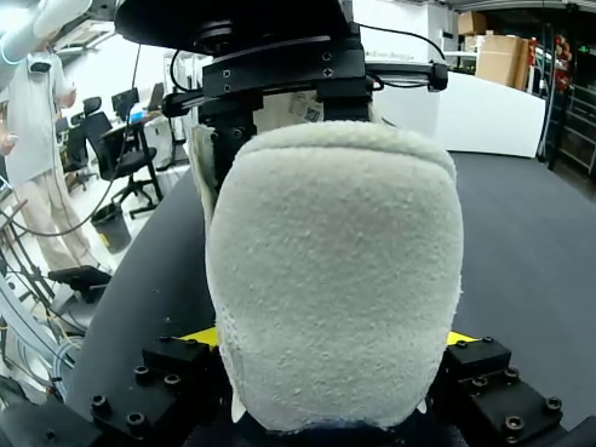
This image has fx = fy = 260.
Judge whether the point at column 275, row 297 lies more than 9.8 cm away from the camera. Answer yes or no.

No

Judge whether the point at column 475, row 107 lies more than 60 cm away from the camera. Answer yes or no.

No

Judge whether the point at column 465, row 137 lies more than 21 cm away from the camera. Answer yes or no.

Yes

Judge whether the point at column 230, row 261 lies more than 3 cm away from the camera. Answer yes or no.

Yes

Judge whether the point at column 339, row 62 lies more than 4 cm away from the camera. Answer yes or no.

Yes

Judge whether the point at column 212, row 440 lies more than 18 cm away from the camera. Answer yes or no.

No

